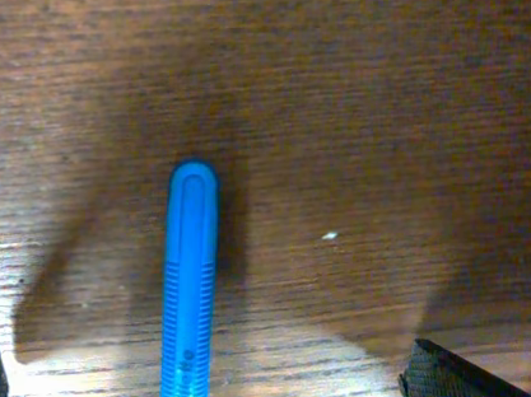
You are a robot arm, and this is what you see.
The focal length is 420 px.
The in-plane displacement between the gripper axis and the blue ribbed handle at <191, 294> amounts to 0.3 centimeters left and 2.2 centimeters up.
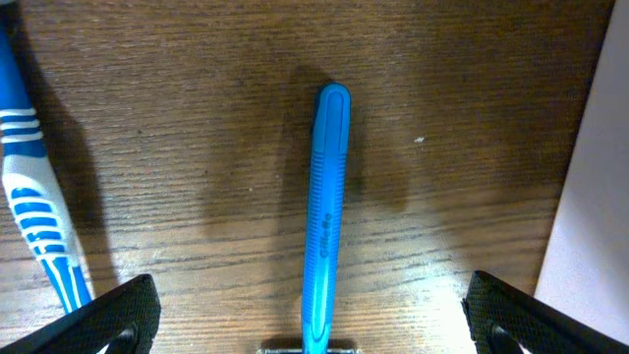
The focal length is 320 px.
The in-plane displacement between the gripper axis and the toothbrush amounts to 8.0 centimeters left and 2.7 centimeters up.
